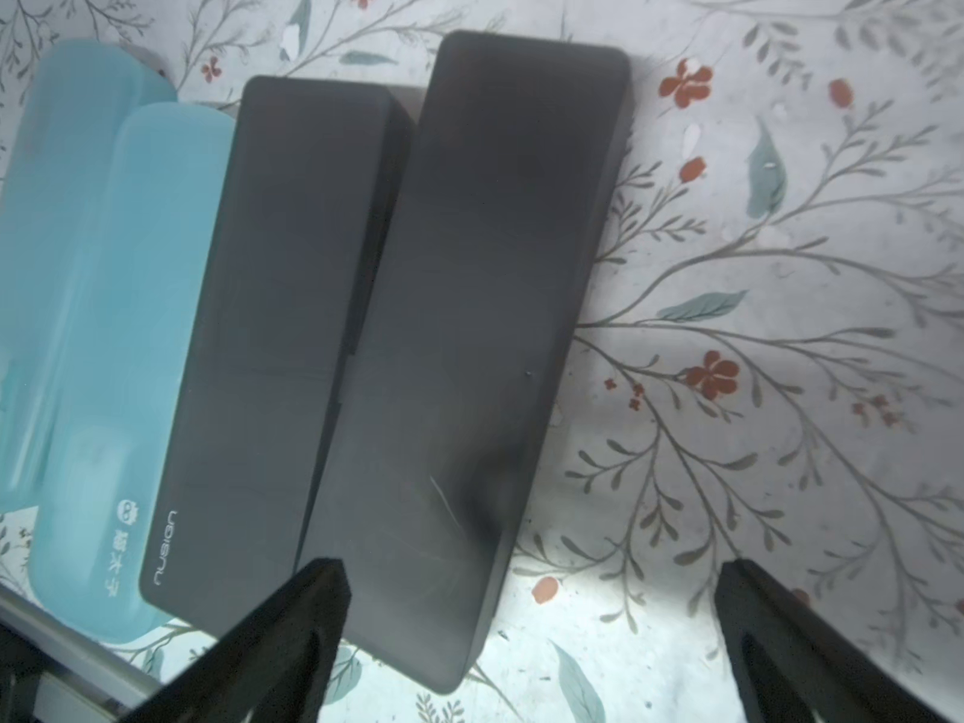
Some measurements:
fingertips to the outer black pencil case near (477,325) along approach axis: 61 millimetres.
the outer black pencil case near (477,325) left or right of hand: Left.
